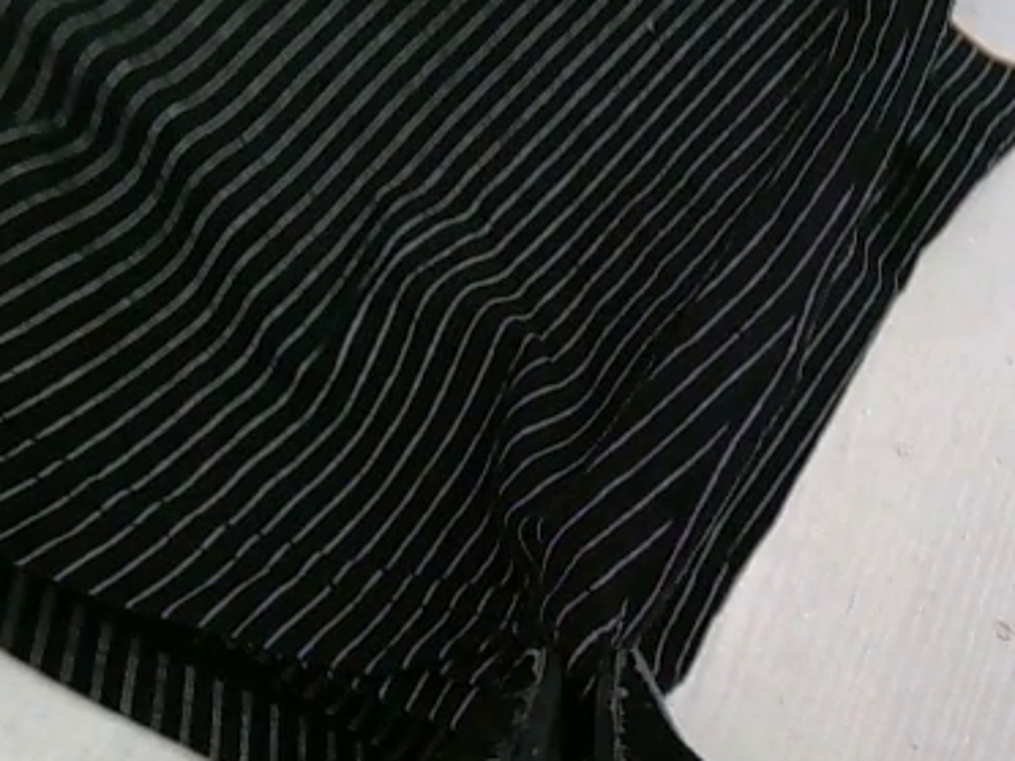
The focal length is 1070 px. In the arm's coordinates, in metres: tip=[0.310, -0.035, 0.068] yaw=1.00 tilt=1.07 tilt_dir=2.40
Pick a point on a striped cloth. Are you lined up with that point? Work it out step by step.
Striped cloth: at (336, 260)
Where the gripper would land if lowered vertically: (512, 681)
Error right in the picture ≈ -0.037 m
Error up in the picture ≈ 0.077 m
Picture right, in the arm's axes = (cos(yaw), sin(yaw)) = (cos(1.00), sin(1.00)) = (0.540, 0.841)
Picture up, in the arm's axes = (-sin(yaw), cos(yaw)) = (-0.841, 0.540)
Move = error right · picture right + error up · picture up = -0.037 · (0.540, 0.841) + 0.077 · (-0.841, 0.540) = (-0.085, 0.010) m
Goal = tip + move = (0.310, -0.035) + (-0.085, 0.010) = (0.225, -0.025) m
Length of the move = √((-0.085)² + 0.010²) = 0.086 m
Lined up (within 0.02 m)? 0.086 ≥ 0.02, so no
